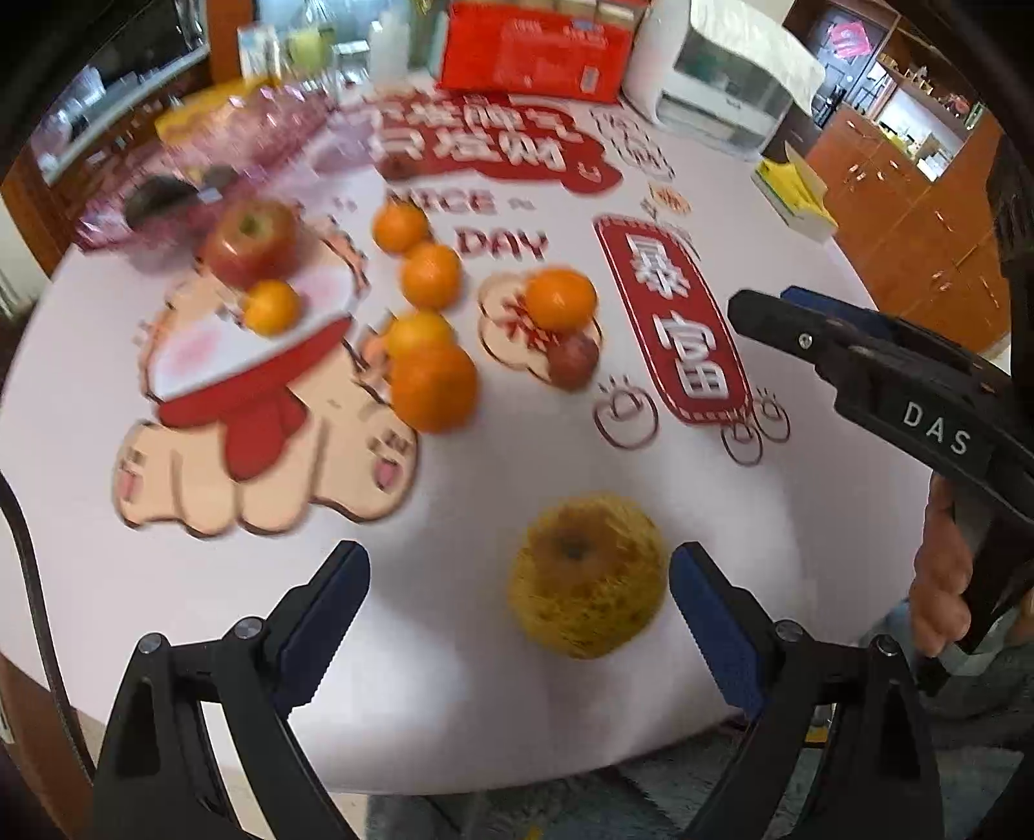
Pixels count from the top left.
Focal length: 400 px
Operator: need width of the small dark red fruit at pixel x=572, y=359
Round it. Answer in a sentence.
Robot: Measured across, the small dark red fruit at pixel x=572, y=359 comes to 3 centimeters.
Operator: What's the range from the camera to the yellow pear-like fruit at pixel x=587, y=574? Round it. Answer in a sentence.
Robot: In camera coordinates, the yellow pear-like fruit at pixel x=587, y=574 has a depth of 14 centimeters.
Operator: Quick one: depth of the red apple? Round it. Answer in a sentence.
Robot: The distance from the camera to the red apple is 18 centimeters.
Operator: How far do you reckon the yellow pear-like fruit at pixel x=587, y=574 is from the red apple at pixel x=253, y=240? Round it. Answer in a sentence.
Robot: Taking depth into account, the yellow pear-like fruit at pixel x=587, y=574 and the red apple are 26 centimeters apart.
